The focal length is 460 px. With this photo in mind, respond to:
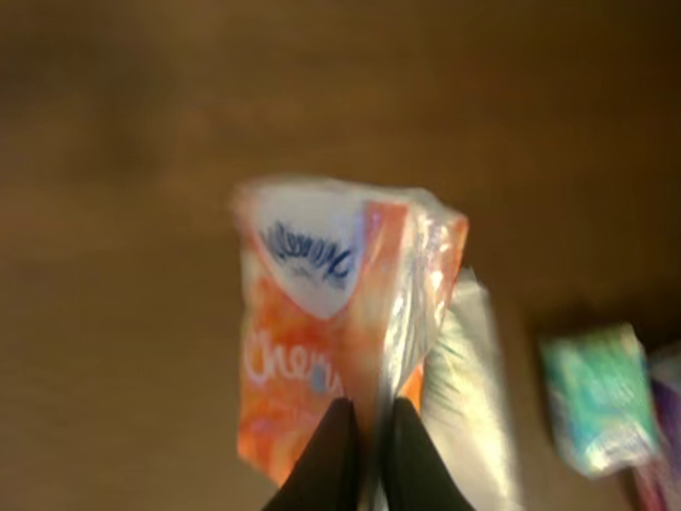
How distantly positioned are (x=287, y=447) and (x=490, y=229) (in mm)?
233

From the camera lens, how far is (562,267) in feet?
0.997

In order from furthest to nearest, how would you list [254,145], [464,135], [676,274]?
[676,274] → [464,135] → [254,145]

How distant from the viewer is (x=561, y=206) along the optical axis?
31.0 cm

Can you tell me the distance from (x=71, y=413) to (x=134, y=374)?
32 mm

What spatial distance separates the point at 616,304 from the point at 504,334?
93 mm

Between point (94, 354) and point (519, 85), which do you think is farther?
point (519, 85)

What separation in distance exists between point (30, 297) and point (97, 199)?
0.186 ft

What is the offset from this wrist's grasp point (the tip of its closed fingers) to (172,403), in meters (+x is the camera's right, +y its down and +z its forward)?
(-0.090, 0.041, 0.144)

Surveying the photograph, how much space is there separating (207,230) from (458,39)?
0.209 metres

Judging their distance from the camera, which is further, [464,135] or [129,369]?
[464,135]

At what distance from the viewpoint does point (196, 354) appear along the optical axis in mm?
245

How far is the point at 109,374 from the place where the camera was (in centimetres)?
23.4

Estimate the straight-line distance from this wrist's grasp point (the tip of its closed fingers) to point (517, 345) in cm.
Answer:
22.3

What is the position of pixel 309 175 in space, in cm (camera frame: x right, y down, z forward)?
(-1.7, -4.7, 27.0)

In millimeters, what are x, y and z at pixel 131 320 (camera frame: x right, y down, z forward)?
(-106, 33, 240)

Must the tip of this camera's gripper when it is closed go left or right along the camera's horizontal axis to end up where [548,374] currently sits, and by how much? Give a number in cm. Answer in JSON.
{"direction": "right", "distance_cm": 13.0}

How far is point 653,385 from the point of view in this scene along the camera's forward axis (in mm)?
292

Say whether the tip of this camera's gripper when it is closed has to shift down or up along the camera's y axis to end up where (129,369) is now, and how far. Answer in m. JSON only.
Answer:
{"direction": "down", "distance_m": 0.023}

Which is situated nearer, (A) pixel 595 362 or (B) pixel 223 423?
(B) pixel 223 423

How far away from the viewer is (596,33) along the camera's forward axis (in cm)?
33.7

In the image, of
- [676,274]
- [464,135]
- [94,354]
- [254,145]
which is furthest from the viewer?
[676,274]

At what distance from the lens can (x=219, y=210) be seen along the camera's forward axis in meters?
0.256

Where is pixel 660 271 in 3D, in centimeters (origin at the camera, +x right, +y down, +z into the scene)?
(23.5, 1.2, 32.3)

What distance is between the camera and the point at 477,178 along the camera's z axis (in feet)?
0.973

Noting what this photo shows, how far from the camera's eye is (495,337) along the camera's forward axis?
0.936ft

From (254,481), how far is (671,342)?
0.299m
